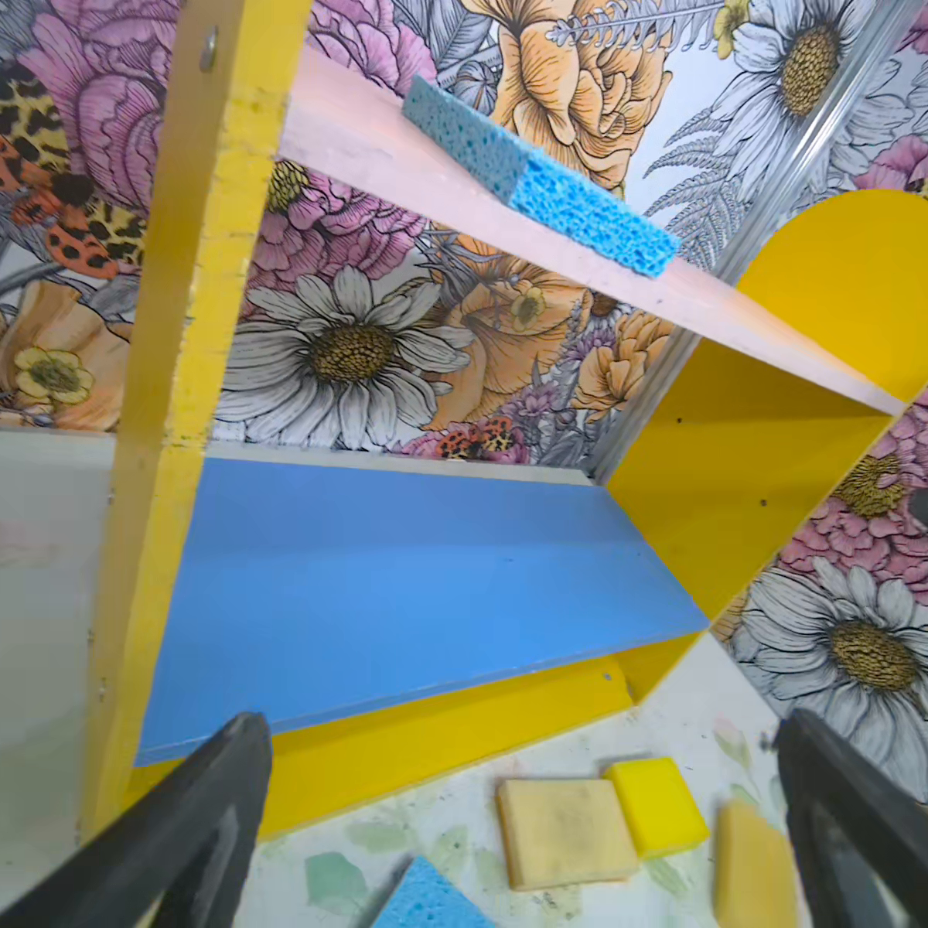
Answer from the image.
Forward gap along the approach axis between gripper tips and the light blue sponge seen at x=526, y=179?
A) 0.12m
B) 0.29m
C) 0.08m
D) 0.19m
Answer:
A
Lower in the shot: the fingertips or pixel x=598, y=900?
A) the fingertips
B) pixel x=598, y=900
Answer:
B
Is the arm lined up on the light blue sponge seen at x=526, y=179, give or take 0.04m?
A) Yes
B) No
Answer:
B
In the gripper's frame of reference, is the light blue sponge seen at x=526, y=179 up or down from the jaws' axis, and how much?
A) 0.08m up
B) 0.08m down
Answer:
A
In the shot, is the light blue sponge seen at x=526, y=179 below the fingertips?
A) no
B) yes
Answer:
A
